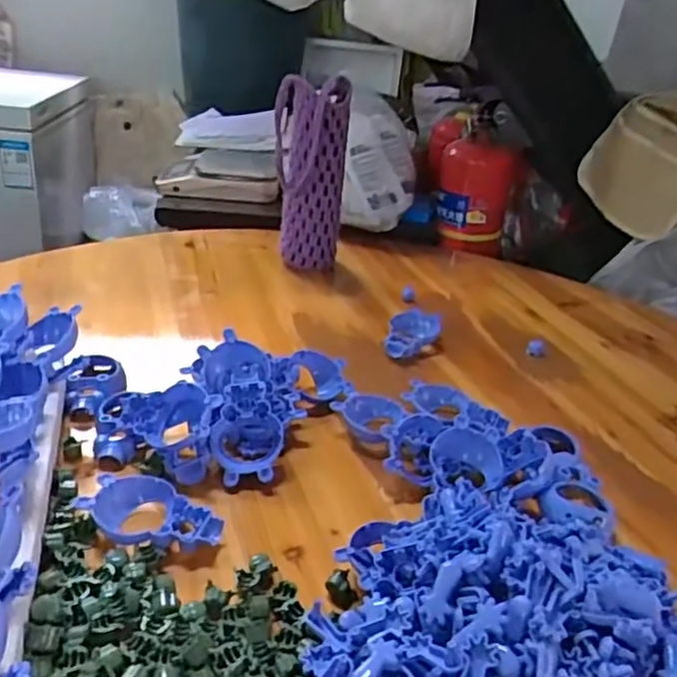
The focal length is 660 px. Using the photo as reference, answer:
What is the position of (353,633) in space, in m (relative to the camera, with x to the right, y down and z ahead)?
(0.009, 0.174, 0.392)

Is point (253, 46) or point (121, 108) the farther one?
point (121, 108)

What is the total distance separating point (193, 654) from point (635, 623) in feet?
0.823

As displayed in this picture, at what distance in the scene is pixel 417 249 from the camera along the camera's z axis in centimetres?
130.4

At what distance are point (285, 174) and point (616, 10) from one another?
0.770 m

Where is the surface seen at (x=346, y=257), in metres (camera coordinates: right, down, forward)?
(0.014, -0.134, 1.094)

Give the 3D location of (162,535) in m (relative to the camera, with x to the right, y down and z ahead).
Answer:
(-0.126, 0.141, 0.474)

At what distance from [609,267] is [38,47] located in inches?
74.70

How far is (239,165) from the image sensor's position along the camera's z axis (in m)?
1.249

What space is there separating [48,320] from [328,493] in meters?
0.305

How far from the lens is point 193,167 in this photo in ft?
4.115

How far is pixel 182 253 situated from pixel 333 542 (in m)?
0.650

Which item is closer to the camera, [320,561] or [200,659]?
[200,659]

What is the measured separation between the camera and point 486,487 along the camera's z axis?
0.563 metres

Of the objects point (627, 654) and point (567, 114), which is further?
point (567, 114)

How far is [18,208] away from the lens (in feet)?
5.365

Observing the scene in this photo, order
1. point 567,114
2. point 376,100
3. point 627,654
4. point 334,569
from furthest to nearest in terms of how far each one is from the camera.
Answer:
point 376,100 > point 567,114 > point 334,569 > point 627,654

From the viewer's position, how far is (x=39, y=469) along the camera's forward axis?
481 millimetres

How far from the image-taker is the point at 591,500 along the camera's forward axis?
0.550 m

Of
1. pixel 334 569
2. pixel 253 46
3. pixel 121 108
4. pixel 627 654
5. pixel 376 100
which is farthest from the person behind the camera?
pixel 121 108

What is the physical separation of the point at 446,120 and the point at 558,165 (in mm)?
258

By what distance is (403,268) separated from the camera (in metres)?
1.069

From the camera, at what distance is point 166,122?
2248 millimetres
